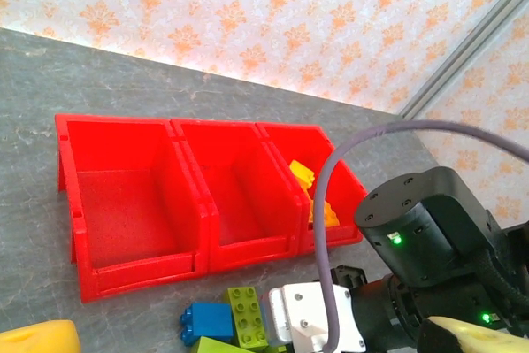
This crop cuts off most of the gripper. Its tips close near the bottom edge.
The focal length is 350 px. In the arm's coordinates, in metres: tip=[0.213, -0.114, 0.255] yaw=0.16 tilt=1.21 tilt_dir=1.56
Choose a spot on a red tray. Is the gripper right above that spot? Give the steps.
Red tray: pixel (131, 268)
Where the gripper would land: below the image
Error right in the image ≈ -0.023 m
Error up in the image ≈ 0.128 m
Image right, in the arm's axes = (cos(yaw), sin(yaw)) = (cos(0.16), sin(0.16)) = (0.987, 0.159)
Image up, in the arm's axes = (-sin(yaw), cos(yaw)) = (-0.159, 0.987)
Move = error right · image right + error up · image up = -0.023 · (0.987, 0.159) + 0.128 · (-0.159, 0.987) = (-0.043, 0.123) m
Goal = tip + move = (0.213, -0.114) + (-0.043, 0.123) = (0.170, 0.009) m
Distance to move = √((-0.043)² + 0.123²) = 0.130 m
Lined up (within 0.02 m)? 0.130 ≥ 0.02, so no
